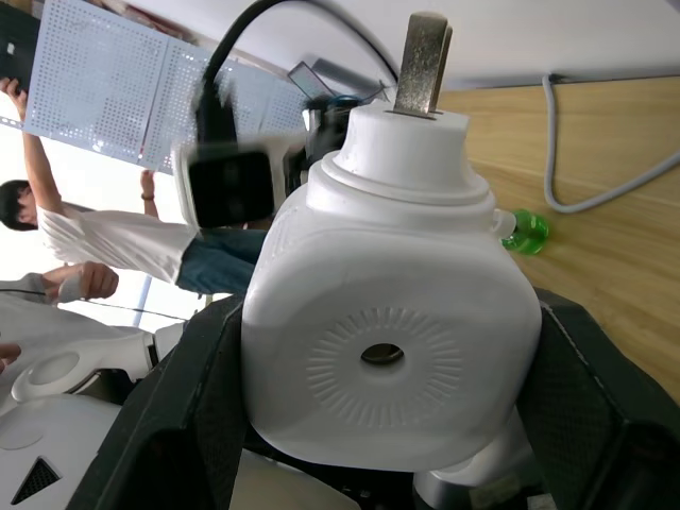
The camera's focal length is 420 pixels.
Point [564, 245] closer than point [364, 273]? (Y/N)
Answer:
N.
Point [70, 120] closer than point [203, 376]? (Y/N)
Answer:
N.
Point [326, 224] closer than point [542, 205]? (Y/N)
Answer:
Y.
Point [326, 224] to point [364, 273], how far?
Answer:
1.2 centimeters.
